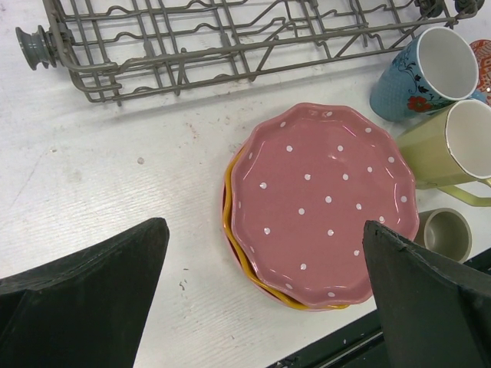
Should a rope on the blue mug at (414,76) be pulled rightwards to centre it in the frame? no
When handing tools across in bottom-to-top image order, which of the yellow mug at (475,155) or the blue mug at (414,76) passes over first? the yellow mug
